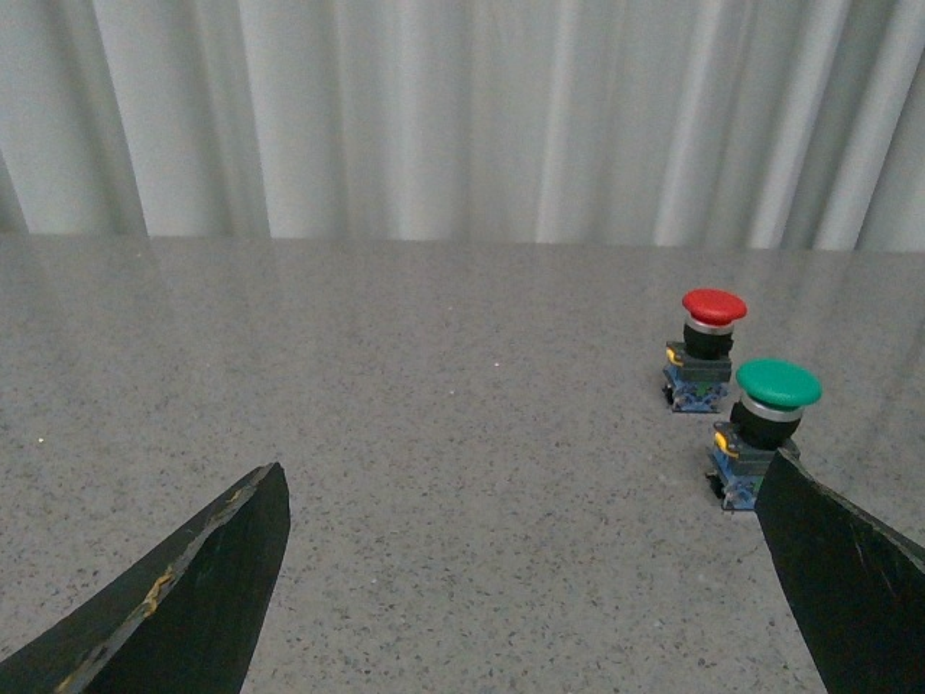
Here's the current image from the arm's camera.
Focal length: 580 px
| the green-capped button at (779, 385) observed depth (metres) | 0.28 |
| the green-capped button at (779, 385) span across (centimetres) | 4 |
